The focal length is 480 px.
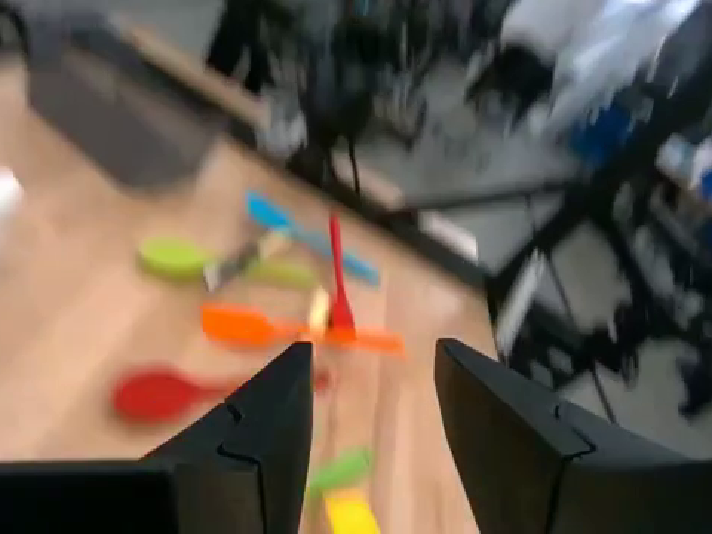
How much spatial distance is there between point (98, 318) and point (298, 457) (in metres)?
0.35

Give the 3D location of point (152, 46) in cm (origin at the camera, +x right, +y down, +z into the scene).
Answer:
(-33.2, -35.7, 75.8)

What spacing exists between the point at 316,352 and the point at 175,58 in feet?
1.92

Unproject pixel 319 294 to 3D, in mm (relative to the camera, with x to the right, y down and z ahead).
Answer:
(-43, 31, 547)

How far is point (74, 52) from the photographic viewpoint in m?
0.56

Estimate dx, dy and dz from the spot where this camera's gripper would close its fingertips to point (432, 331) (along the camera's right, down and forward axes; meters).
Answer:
(0.095, 0.064, 0.522)

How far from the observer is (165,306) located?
417 millimetres

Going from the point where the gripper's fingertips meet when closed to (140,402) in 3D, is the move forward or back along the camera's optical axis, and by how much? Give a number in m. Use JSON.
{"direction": "forward", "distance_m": 0.218}

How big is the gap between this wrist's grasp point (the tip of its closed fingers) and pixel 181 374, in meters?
0.29

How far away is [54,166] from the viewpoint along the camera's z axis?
0.46 meters

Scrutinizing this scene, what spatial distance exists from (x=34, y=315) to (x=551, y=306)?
79.1cm

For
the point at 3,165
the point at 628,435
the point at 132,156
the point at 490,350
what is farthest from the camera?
the point at 490,350

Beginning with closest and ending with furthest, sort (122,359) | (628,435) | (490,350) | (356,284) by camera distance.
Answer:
(628,435) < (122,359) < (356,284) < (490,350)

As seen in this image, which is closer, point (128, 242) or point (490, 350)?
point (128, 242)

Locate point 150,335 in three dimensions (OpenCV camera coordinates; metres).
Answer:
(-0.171, 0.057, 0.386)

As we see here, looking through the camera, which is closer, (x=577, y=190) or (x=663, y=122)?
(x=663, y=122)

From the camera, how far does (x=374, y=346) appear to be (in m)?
0.49

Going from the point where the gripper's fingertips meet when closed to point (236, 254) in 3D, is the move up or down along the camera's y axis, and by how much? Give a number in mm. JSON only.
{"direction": "up", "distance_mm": 34}

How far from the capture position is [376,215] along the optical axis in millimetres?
740

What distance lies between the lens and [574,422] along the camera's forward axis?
0.07 m

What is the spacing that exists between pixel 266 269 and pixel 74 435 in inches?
10.07

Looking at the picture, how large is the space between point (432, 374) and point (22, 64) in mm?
608

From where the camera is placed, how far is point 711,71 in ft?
1.94

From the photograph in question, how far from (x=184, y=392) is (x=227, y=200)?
0.29m

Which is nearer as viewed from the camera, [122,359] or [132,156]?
[122,359]

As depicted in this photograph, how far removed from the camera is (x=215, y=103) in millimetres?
741

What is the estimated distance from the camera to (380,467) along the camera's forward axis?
0.42 m
